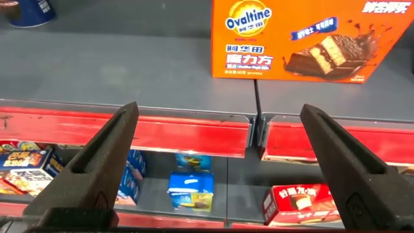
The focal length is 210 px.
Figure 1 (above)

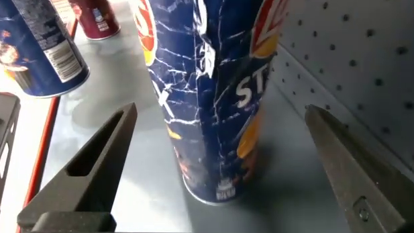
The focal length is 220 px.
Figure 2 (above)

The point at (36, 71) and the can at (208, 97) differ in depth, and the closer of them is the can at (208, 97).
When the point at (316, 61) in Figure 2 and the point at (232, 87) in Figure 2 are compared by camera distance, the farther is the point at (316, 61) in Figure 2.
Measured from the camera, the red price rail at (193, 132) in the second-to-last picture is 235 mm away.
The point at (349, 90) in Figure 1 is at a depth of 257 mm.
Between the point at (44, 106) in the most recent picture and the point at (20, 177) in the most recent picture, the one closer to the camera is the point at (20, 177) in the most recent picture.
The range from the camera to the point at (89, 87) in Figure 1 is 252 mm.
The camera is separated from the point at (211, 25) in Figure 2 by 75 mm.
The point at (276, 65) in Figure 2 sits 291 mm from the camera.
